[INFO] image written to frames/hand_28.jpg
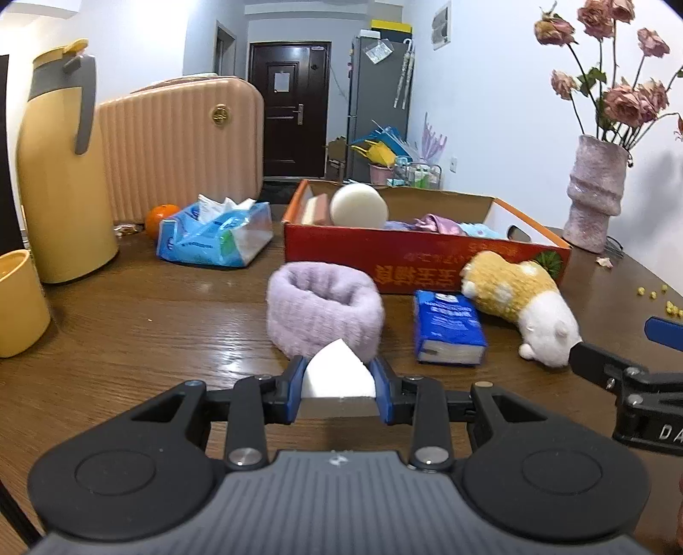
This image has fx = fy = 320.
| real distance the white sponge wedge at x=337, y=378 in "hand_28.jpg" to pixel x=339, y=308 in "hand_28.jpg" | 80 mm |
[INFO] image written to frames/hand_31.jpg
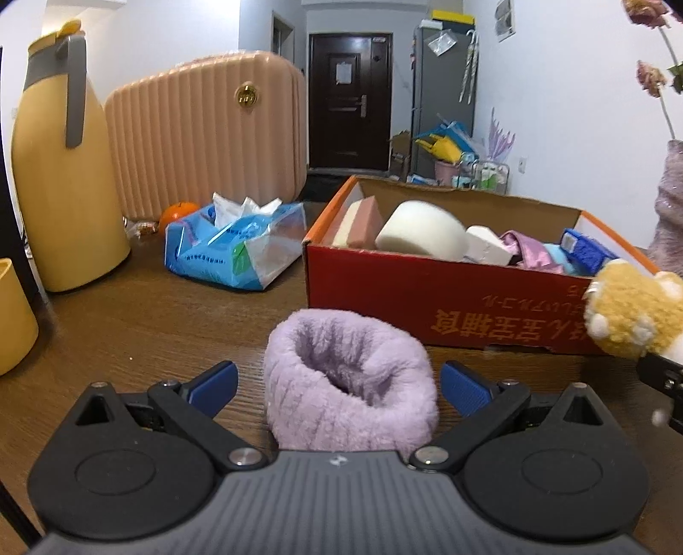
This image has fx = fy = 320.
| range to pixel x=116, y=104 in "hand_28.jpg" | 359 mm |
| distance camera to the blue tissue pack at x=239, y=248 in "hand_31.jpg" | 279 mm |
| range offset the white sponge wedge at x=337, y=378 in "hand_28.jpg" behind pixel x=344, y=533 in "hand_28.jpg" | 99 mm |
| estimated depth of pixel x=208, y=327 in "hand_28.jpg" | 265 mm |
